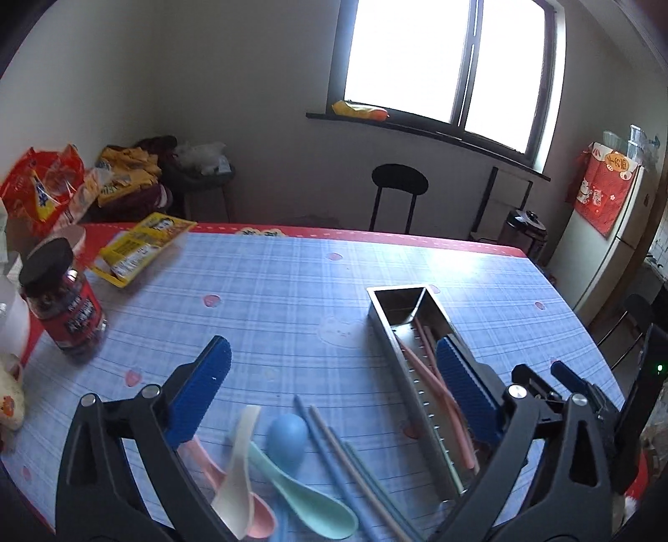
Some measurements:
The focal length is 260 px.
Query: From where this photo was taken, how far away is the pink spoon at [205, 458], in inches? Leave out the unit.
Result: 6.2
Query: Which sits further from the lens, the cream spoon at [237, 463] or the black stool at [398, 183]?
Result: black stool
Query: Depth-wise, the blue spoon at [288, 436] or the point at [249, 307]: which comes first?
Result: blue spoon at [288, 436]
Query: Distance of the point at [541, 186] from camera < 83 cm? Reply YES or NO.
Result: NO
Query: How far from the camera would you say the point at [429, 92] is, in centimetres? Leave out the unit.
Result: 105.7
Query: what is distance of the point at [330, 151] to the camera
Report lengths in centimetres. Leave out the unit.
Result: 109.5
